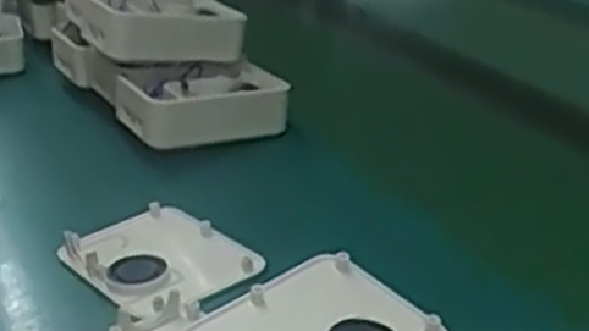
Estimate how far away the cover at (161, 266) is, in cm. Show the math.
Edges: (58, 249), (265, 266)
True size ≈ 13.8 cm
Size in pixels = √((265 - 58)² + (266 - 249)²) = 208 px
Focal length ≈ 970 px
Depth = focal length · true size / size in pixels = 970 · 13.8 / 208 = 64.4 cm
